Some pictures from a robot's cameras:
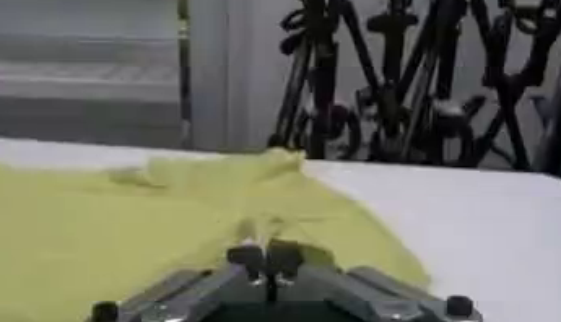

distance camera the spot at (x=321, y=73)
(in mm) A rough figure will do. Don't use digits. One thousand twenty-one millimetres.
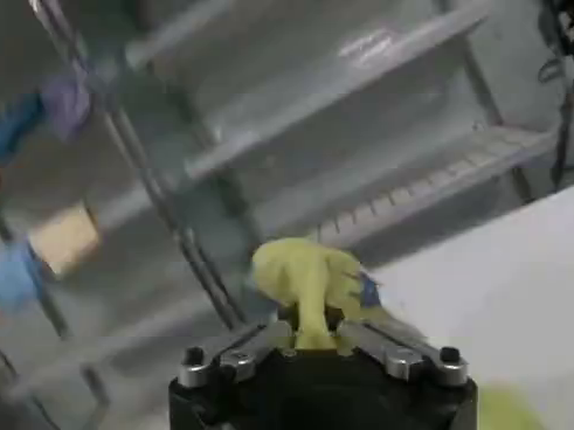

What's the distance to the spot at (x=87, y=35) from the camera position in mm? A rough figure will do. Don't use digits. Nine hundred forty-six millimetres.
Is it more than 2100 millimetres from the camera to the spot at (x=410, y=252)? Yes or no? No.
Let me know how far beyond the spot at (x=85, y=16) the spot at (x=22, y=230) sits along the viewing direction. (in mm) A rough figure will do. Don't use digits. Five hundred ninety-eight millimetres.
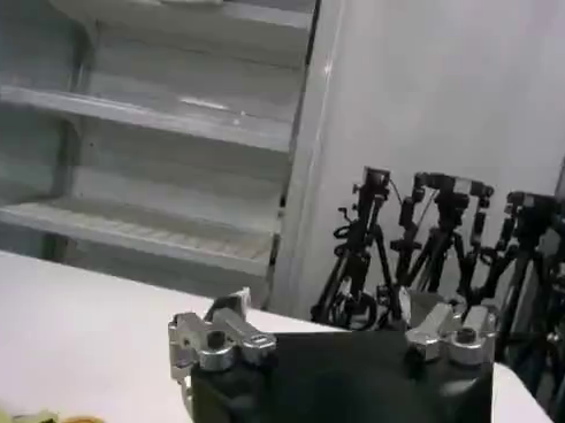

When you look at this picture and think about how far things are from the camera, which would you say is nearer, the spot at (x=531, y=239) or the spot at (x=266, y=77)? The spot at (x=531, y=239).
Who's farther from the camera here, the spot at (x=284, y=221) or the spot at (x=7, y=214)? The spot at (x=7, y=214).
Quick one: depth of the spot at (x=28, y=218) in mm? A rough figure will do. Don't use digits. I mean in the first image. Four hundred twenty-eight millimetres.
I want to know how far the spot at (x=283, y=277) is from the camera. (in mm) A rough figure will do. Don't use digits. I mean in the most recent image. One thousand four hundred ninety-six millimetres.
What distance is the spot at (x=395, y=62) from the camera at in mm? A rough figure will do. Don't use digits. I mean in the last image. One thousand five hundred twelve millimetres.
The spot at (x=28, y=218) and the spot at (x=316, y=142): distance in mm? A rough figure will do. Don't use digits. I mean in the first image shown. Seven hundred thirty-six millimetres.
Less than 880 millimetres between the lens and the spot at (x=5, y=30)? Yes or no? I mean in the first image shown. No.
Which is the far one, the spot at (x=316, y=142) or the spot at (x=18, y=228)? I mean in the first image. The spot at (x=316, y=142).
